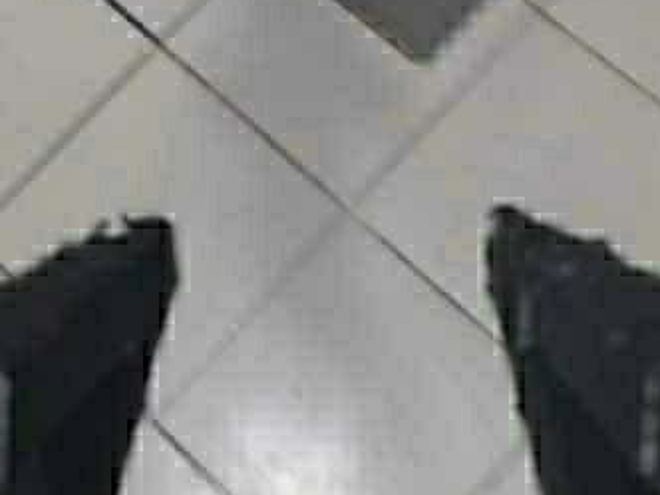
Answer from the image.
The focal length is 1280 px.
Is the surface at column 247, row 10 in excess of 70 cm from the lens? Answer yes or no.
yes
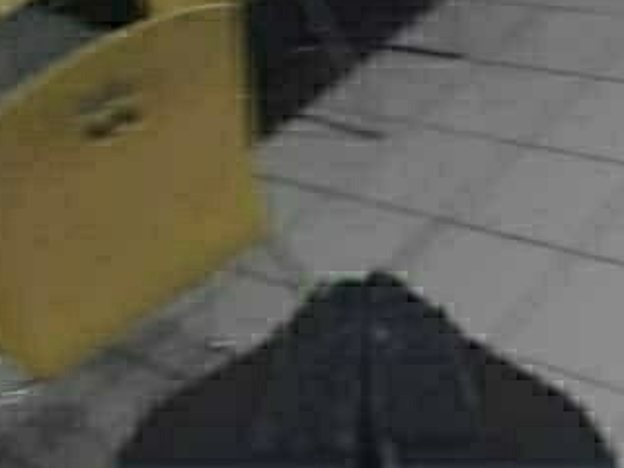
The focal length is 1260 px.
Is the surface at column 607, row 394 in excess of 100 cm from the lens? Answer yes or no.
yes
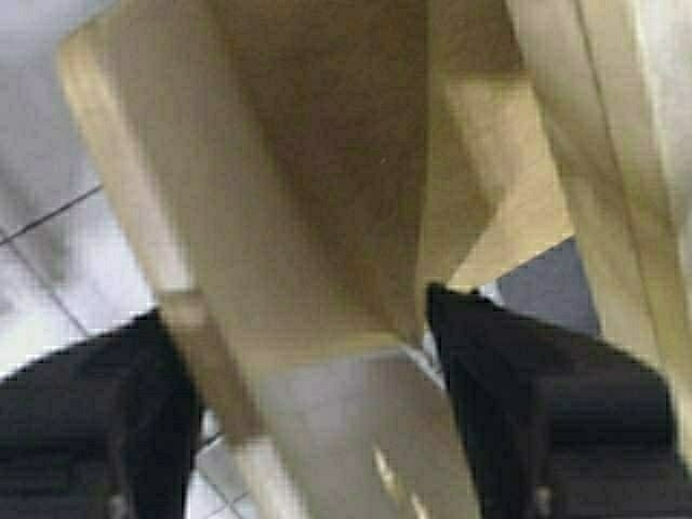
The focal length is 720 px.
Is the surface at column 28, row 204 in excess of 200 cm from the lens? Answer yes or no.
no
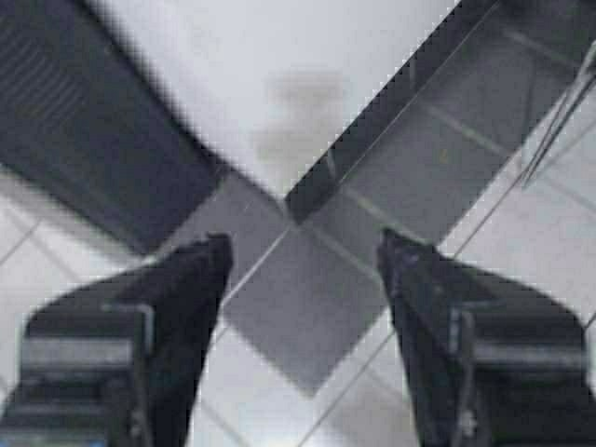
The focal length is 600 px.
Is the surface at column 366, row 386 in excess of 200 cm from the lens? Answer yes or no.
no
